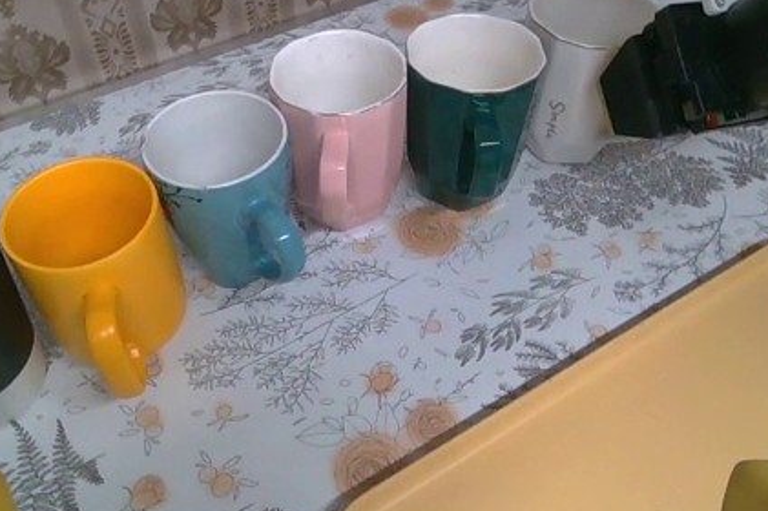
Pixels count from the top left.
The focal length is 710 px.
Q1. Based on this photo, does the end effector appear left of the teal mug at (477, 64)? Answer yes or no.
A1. Yes.

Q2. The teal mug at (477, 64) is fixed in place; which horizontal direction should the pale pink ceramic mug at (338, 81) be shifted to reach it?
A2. Right.

